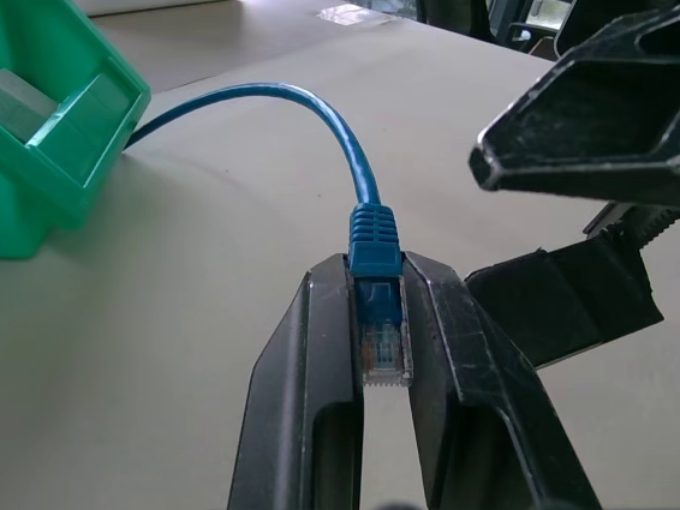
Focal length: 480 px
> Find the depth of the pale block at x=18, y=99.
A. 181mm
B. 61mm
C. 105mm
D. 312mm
A. 181mm
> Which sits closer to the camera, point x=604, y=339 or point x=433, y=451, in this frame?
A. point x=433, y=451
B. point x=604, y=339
A. point x=433, y=451
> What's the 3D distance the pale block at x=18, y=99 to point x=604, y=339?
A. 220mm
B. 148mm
A. 220mm
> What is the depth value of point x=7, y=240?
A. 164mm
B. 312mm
A. 164mm
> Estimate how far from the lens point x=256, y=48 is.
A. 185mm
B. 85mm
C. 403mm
C. 403mm
